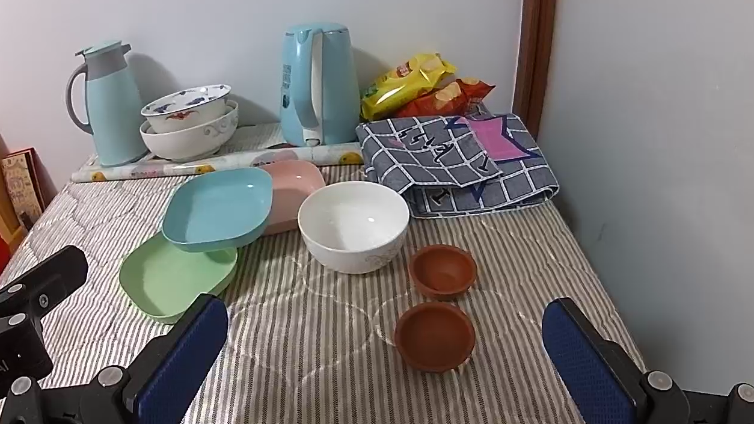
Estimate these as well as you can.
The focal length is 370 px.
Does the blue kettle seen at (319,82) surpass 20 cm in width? no
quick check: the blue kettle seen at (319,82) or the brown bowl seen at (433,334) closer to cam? the brown bowl
